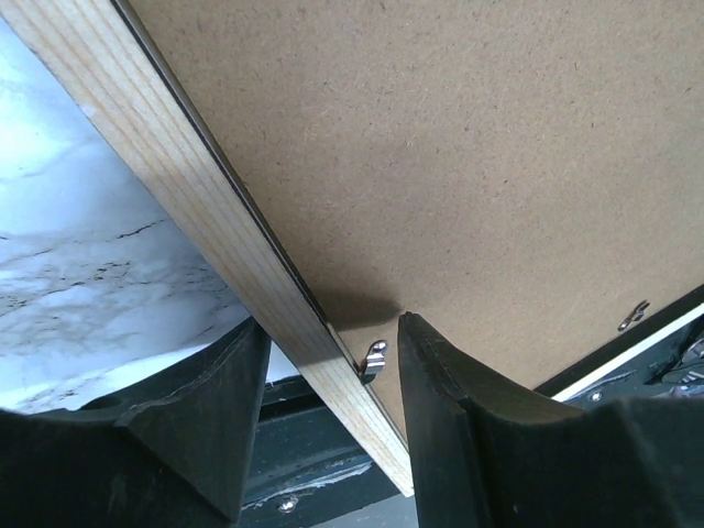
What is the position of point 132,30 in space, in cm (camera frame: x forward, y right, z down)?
(7.7, -4.0, -4.3)

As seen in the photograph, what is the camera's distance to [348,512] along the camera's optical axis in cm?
28.0

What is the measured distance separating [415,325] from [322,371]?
0.042 metres

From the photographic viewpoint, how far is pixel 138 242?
0.374 ft

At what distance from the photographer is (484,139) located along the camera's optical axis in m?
0.130

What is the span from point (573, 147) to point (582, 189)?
0.021m

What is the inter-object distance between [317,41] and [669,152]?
15.2 centimetres

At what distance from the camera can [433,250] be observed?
0.148 meters

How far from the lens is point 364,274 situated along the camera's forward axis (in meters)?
0.142

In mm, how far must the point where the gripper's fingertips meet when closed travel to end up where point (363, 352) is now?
22

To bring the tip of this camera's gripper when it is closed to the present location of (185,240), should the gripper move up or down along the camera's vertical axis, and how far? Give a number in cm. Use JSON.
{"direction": "up", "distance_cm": 2.7}

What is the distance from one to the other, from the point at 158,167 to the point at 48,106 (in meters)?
0.025

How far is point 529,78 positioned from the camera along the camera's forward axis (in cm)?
12.3

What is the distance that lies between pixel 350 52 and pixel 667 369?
390 millimetres

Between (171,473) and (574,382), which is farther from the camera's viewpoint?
(574,382)

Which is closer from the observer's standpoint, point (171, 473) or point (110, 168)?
point (171, 473)

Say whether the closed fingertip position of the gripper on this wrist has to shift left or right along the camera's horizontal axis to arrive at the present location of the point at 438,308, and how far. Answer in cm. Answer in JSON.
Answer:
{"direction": "right", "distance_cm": 3.9}

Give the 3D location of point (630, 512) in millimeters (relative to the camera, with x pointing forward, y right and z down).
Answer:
(33, 21, 19)

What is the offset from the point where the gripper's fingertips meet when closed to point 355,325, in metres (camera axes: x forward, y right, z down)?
(0.005, 0.007, 0.001)

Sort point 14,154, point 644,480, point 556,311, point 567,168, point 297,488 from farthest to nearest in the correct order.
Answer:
1. point 297,488
2. point 556,311
3. point 567,168
4. point 14,154
5. point 644,480

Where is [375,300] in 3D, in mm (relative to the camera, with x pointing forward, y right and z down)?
(151, 7, 11)

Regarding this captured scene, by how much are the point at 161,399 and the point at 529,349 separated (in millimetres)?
187

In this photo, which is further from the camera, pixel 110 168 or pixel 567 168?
pixel 567 168

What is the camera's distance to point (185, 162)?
93 mm

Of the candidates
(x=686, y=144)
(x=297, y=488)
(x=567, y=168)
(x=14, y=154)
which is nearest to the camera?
(x=14, y=154)

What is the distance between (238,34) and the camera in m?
0.090

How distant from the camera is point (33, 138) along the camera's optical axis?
3.58 inches
